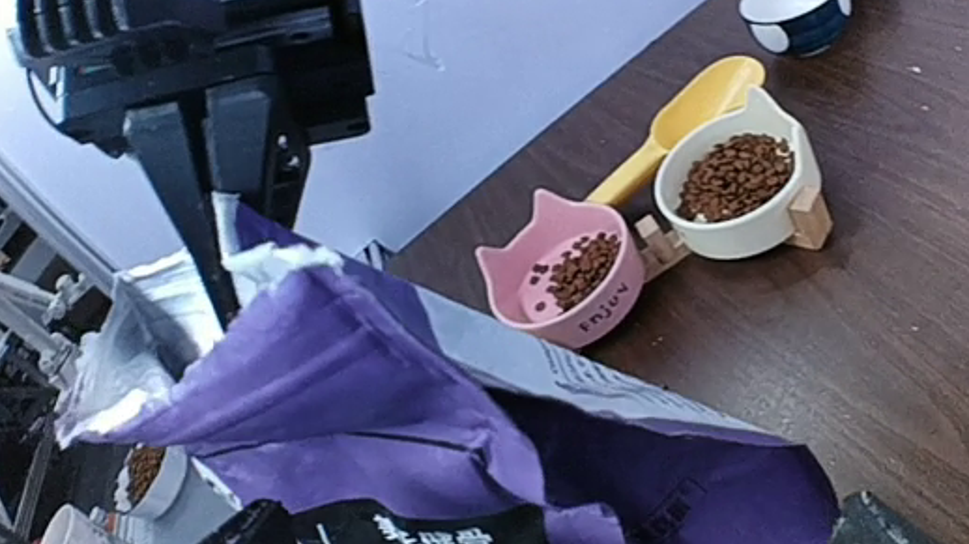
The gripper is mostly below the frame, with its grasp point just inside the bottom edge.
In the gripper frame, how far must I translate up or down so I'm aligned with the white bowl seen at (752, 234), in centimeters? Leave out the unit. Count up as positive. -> -10.7
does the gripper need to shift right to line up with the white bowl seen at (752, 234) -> Yep.
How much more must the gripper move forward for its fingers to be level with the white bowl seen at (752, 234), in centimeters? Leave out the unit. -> 32.6
